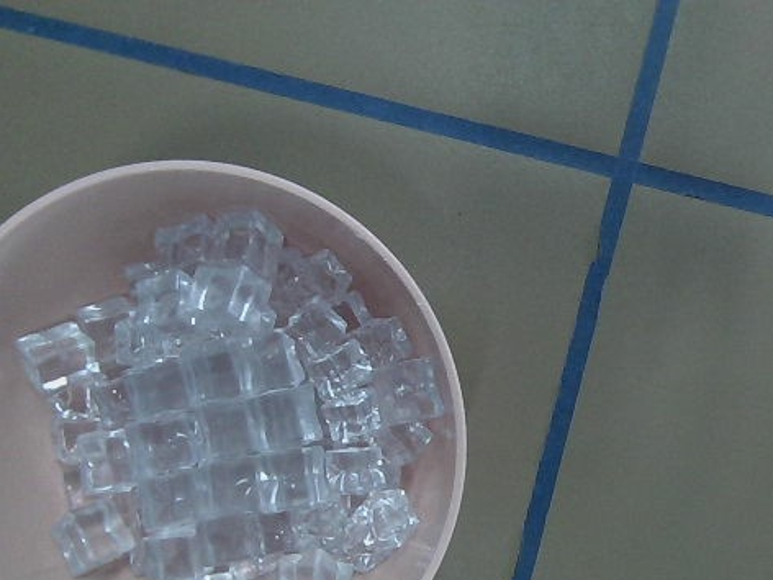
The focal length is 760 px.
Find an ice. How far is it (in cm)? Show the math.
Position in the image: (94, 536)
Edge pixels: (79, 508), (105, 563)
Apparent span = √((105 - 79)² + (563 - 508)²) = 61 px
Real span ≈ 2.6 cm
Distance = focal length · real span / apparent span = 760 · 2.6 / 61 = 32.4 cm
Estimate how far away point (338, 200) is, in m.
0.36
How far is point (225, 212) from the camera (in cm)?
29.7
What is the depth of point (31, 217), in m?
0.27
